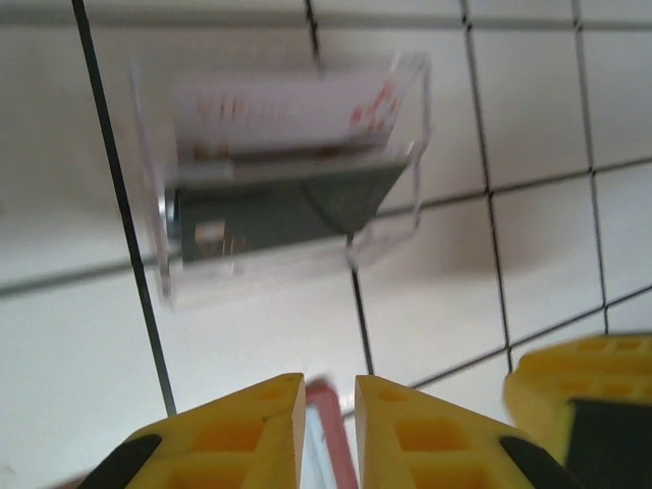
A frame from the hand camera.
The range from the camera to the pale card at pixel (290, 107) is 141 mm.
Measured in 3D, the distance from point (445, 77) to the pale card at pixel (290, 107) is 130 mm.
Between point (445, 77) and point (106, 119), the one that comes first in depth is point (106, 119).
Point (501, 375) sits 256 mm from the camera.
